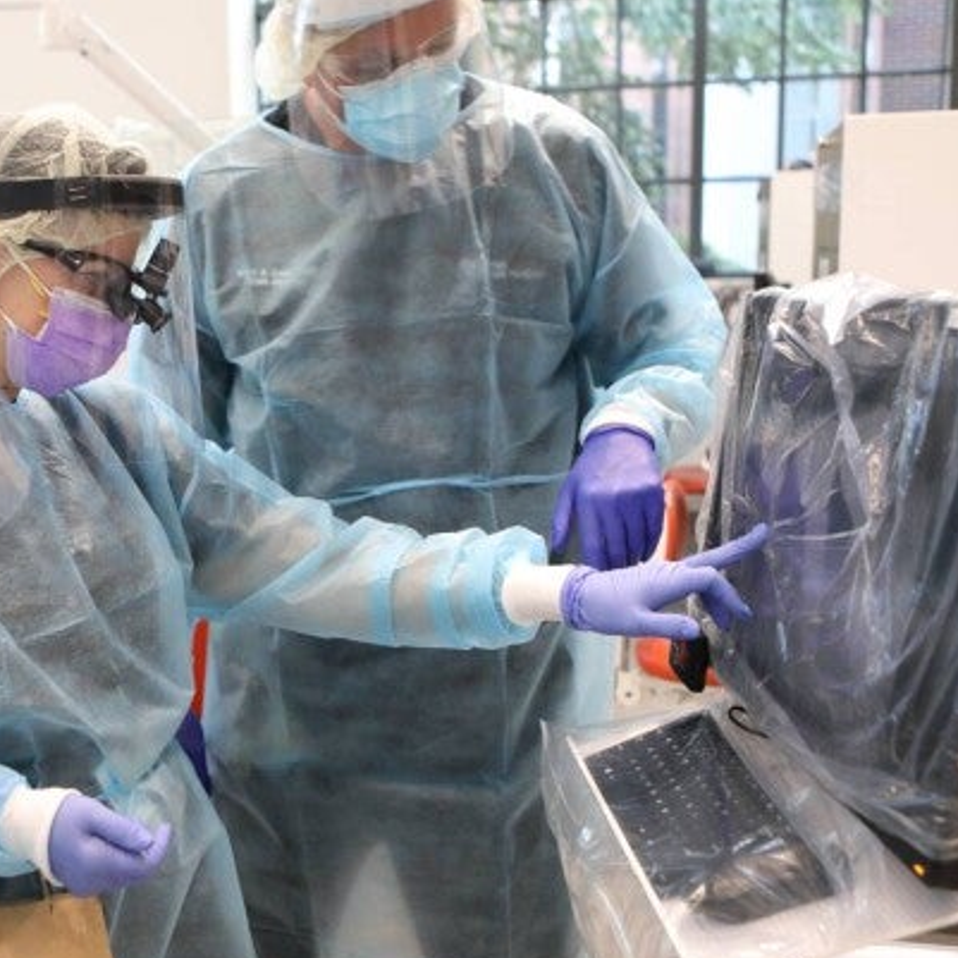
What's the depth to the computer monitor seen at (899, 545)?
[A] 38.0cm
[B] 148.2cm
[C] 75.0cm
B
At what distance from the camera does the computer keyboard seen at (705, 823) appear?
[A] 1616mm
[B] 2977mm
A
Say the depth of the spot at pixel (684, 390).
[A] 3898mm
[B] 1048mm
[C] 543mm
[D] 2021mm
D
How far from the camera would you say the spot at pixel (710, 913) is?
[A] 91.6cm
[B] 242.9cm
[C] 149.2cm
C
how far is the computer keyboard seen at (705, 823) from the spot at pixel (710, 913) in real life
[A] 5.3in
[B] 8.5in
A
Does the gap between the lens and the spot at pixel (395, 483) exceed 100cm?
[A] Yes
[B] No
A
